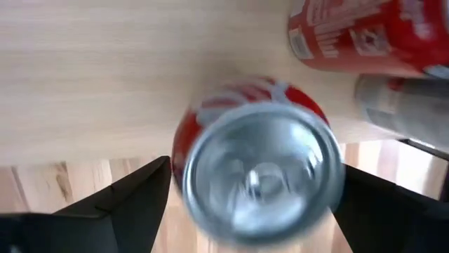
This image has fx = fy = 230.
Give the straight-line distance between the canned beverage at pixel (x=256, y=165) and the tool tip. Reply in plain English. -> The Euclidean distance from the gripper fingertips to the canned beverage at pixel (x=256, y=165) is 2.9 cm.
